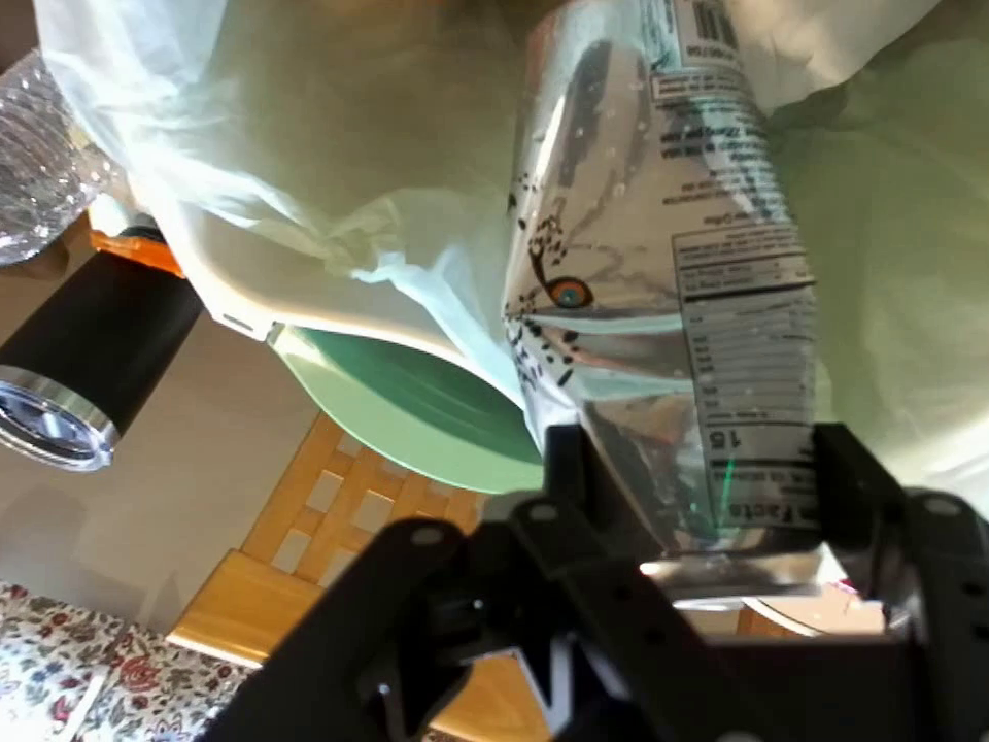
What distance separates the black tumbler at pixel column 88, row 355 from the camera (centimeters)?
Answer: roughly 47.5 cm
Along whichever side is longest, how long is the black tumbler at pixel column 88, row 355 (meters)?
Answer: roughly 0.148 m
